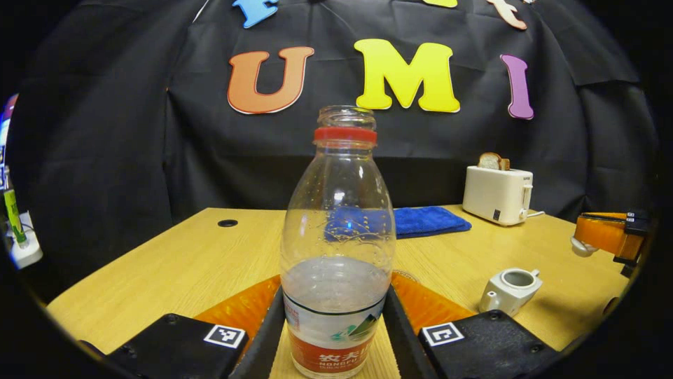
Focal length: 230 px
Query: Quick one: point [365, 80] or point [498, 218], which is farther out from the camera?
Result: point [365, 80]
Query: From the camera, how far is point [228, 324] (centimeters)? Digits only.
Result: 7.6
Query: What depth would a depth sensor at the camera report for point [502, 267] (centimeters)? Digits only.
Result: 27.0
